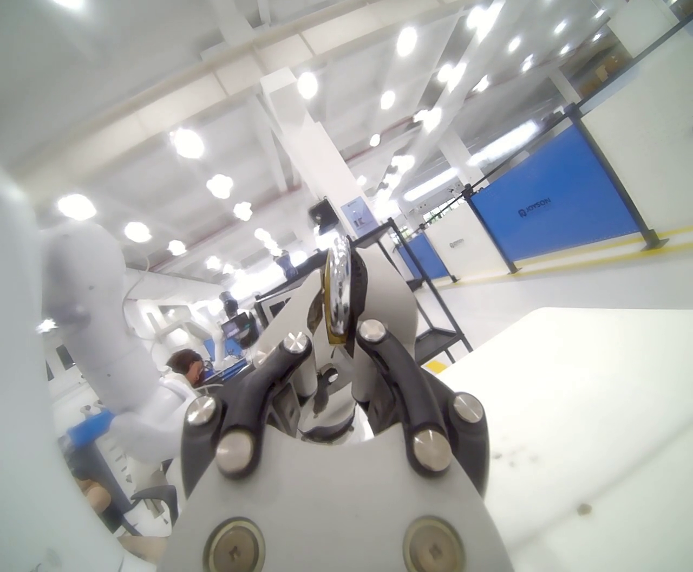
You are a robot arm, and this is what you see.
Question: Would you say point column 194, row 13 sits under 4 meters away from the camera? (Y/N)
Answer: Y

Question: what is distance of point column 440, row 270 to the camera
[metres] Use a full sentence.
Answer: The distance between the camera and point column 440, row 270 comes out to 4.64 meters.

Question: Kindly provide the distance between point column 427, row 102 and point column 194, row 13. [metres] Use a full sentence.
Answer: The 3D distance between point column 427, row 102 and point column 194, row 13 comes to 4.02 meters.

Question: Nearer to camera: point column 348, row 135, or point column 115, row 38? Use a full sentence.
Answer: Comparing point column 348, row 135 and point column 115, row 38, the smaller distance from the camera belongs to point column 115, row 38.

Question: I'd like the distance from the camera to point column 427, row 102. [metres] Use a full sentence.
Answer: In this image, the depth of point column 427, row 102 is roughly 4.78 meters.

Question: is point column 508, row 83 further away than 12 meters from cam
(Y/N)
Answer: N

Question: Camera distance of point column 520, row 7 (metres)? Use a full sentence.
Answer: Along the camera's viewing axis, point column 520, row 7 is 3.30 meters out.

